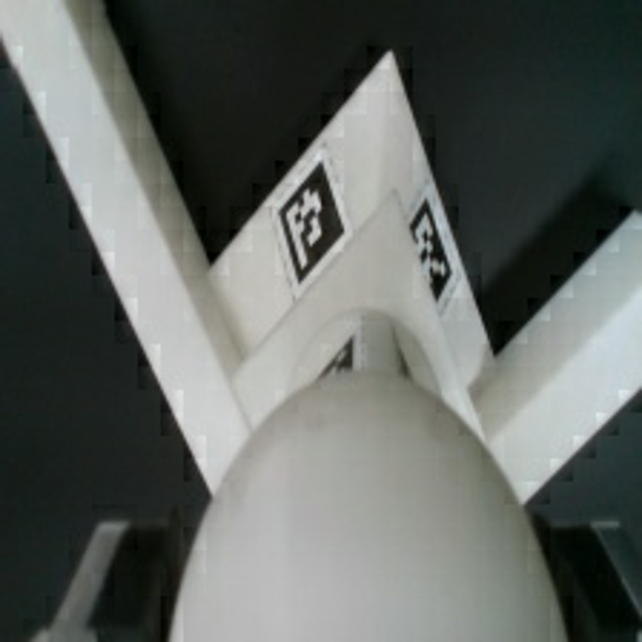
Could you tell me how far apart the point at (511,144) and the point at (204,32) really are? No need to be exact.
12 centimetres

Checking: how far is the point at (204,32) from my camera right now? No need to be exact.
17 centimetres

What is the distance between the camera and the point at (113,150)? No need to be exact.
15 centimetres

